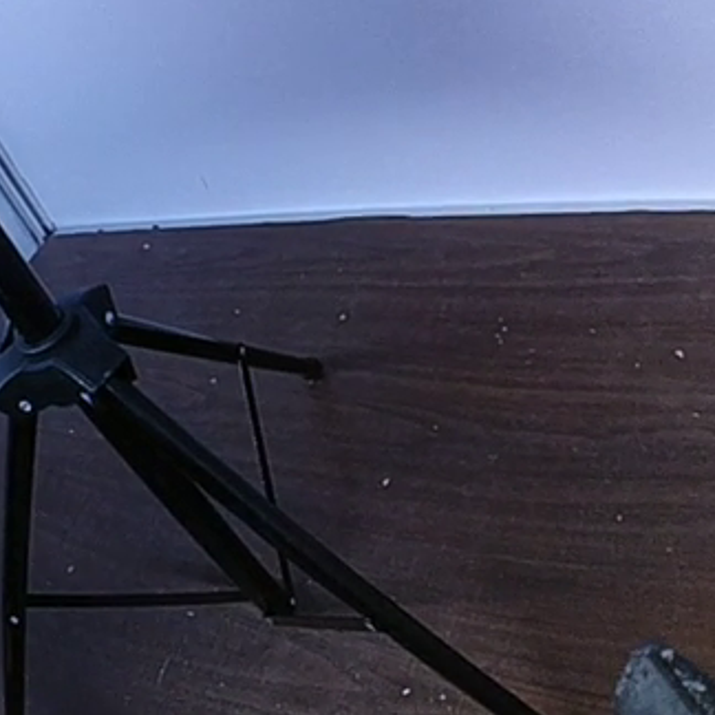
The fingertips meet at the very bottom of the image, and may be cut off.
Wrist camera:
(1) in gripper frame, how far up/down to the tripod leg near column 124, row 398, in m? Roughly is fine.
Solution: down: 0.06 m
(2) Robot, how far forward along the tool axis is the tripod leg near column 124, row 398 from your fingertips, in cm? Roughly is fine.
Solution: 18 cm
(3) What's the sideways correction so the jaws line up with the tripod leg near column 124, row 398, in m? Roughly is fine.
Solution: left: 0.06 m
